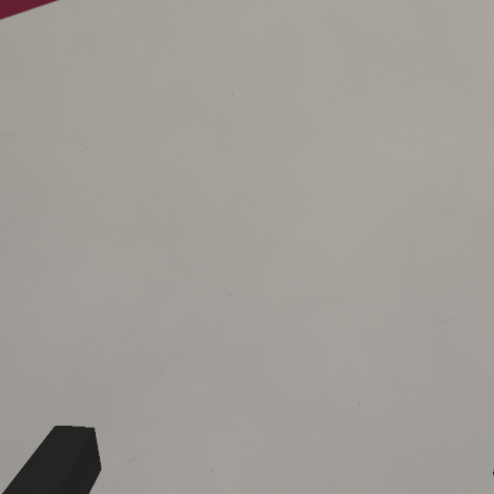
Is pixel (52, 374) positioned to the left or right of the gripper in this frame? left
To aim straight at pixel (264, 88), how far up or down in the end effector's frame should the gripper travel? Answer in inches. 3.5 up
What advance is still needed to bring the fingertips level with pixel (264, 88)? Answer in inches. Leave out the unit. 5.4
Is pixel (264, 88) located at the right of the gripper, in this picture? no
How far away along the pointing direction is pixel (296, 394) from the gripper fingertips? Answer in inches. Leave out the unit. 3.2
